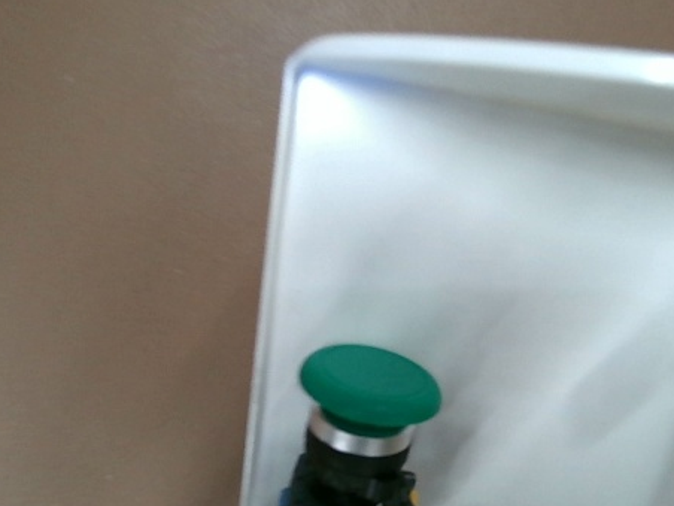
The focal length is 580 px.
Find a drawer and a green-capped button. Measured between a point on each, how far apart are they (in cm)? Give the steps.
Drawer: pixel (568, 269), depth ≈ 15.3 cm
Green-capped button: pixel (367, 385), depth ≈ 14.8 cm
Gap across the image ≈ 6.2 cm
Depth gap = 15.3 − 14.8 = 0.5 cm
Total distance = √(gap across the image² + depth gap²) = √(6.2² + 0.5²) = 6.2 cm
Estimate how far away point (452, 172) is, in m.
0.146
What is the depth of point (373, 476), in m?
0.155
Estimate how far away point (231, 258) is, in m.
0.244
